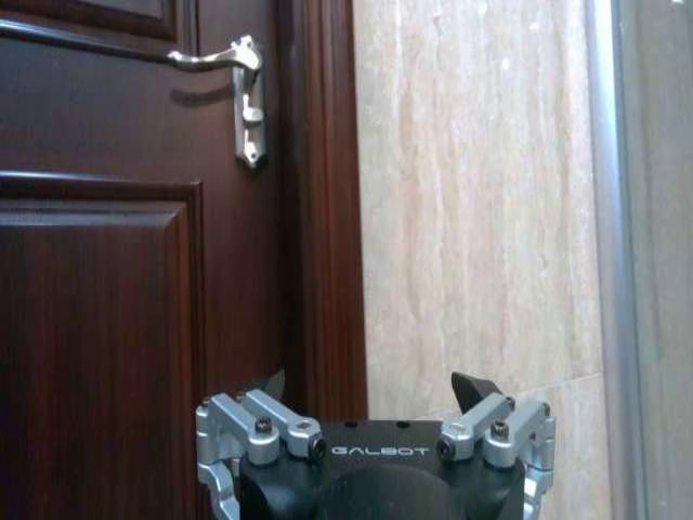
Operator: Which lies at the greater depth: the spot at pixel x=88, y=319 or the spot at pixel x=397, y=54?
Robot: I think the spot at pixel x=397, y=54.
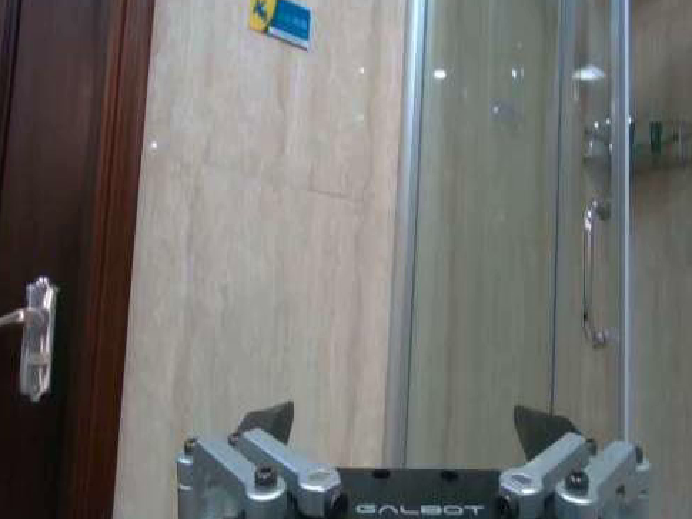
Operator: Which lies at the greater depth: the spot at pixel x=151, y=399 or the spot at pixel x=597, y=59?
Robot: I think the spot at pixel x=151, y=399.
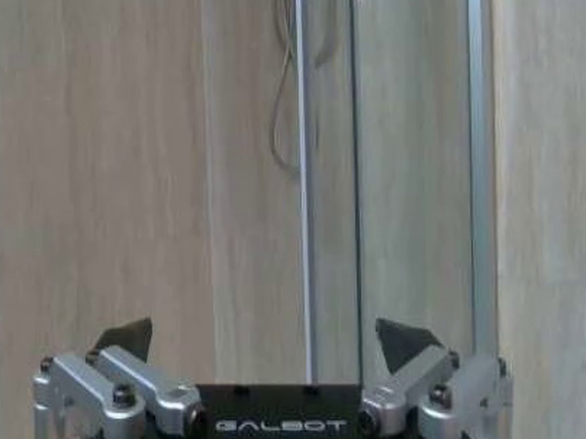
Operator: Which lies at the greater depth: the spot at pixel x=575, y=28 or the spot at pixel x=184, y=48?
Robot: I think the spot at pixel x=184, y=48.
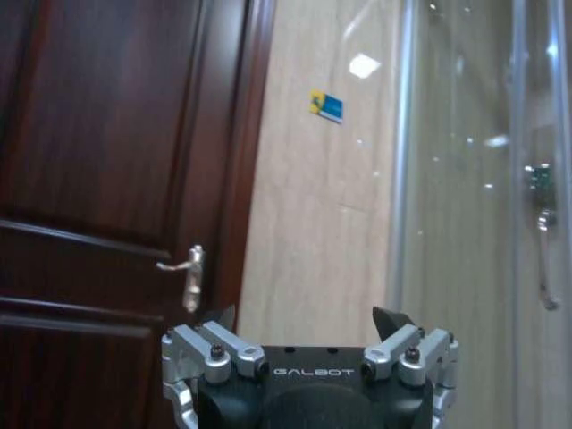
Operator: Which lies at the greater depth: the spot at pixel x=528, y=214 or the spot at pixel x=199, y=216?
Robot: I think the spot at pixel x=199, y=216.
